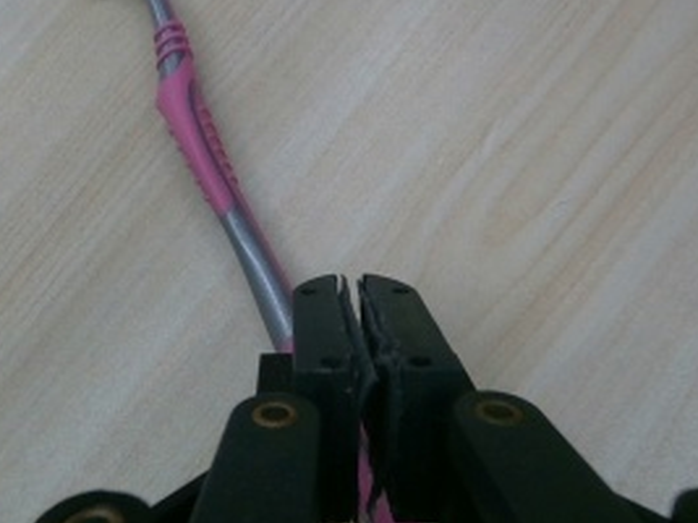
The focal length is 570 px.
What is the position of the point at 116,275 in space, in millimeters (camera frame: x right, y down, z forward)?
(-55, 3, 131)

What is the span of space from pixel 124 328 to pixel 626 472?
0.114 metres

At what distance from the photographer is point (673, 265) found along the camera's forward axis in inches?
5.12

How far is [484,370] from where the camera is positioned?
125 mm

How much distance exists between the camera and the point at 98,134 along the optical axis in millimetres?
140

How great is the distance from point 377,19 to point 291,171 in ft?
0.149

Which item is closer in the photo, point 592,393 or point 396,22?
point 592,393

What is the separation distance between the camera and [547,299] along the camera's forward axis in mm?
129

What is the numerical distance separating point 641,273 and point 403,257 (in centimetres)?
5.2

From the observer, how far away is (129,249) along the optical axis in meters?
0.133

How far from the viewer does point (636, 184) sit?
0.442 ft

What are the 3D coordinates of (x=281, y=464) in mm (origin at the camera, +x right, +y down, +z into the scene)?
(-8, 22, 61)

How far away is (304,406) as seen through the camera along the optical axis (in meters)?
0.071

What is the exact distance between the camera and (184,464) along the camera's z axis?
0.396ft

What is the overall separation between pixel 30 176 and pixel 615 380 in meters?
0.145

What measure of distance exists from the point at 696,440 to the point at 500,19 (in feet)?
0.347

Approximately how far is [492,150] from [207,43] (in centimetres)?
7.7

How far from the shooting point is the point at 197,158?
13.1cm

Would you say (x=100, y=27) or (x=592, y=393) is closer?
(x=592, y=393)

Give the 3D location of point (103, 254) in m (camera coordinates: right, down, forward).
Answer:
(-0.059, -0.002, 0.133)
